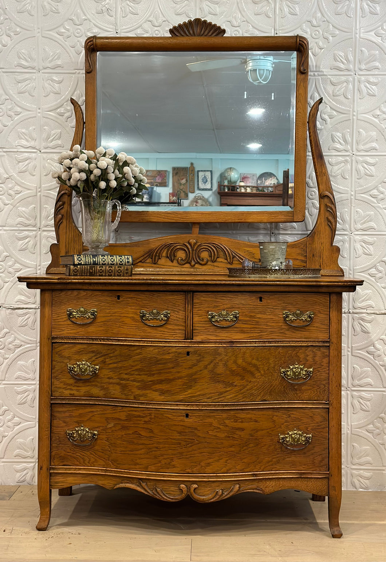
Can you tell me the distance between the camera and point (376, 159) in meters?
2.27

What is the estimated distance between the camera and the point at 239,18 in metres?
2.24

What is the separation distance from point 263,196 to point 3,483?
78.4 inches

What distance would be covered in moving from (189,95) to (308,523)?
2044 millimetres

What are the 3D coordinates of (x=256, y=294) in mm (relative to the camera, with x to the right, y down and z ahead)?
(243, 52, 1719)

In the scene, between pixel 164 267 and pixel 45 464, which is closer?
pixel 45 464

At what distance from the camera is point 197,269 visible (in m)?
2.12

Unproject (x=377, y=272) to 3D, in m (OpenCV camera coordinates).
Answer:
(0.95, -0.05, 2.30)

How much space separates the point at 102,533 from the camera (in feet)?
6.06

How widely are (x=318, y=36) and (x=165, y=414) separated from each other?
77.2 inches

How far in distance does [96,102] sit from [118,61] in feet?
0.75

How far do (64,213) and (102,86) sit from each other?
658 mm

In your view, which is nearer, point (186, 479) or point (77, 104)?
point (186, 479)

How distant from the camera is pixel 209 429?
67.3 inches

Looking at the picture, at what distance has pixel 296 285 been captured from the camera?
1.70m

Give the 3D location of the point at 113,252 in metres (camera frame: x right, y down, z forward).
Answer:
(-0.39, -0.14, 2.20)

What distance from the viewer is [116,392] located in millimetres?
1733

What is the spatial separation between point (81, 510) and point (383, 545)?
50.9 inches

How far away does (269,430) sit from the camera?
67.7 inches

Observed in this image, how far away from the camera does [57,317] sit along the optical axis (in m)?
1.76

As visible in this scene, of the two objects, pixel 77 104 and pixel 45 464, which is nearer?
pixel 45 464
